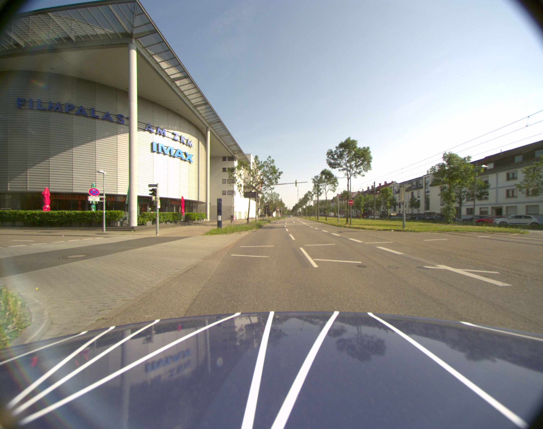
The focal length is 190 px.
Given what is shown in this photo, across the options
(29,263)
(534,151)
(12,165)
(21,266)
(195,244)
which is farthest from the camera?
(534,151)

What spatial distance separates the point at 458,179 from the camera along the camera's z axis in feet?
67.2

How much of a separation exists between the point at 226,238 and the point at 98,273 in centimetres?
803

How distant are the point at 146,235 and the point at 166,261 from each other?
9.33 m

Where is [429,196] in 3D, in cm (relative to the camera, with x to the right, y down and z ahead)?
(4468, -567, 5418)

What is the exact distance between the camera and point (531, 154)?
31060mm

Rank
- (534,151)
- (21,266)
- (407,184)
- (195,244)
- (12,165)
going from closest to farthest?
1. (21,266)
2. (195,244)
3. (12,165)
4. (534,151)
5. (407,184)

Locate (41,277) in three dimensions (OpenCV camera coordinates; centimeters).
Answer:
(-583, 154, 480)

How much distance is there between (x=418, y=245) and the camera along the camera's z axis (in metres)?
11.1

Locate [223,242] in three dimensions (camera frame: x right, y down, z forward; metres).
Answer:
(-2.94, 1.57, 11.44)

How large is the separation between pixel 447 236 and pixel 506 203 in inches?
1343

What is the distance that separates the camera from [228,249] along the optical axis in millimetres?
9306

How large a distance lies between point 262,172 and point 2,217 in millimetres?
24981

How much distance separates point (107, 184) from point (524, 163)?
206 feet

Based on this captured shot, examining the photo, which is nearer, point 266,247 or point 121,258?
point 121,258

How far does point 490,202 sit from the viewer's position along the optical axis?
121 ft

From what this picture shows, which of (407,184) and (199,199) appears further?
(407,184)

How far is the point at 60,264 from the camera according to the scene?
238 inches

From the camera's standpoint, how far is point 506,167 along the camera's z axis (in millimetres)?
35047

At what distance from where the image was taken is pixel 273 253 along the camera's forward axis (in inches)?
371

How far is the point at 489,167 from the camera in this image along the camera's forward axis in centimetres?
3775

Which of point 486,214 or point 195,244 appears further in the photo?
point 486,214

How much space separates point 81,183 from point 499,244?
118 ft
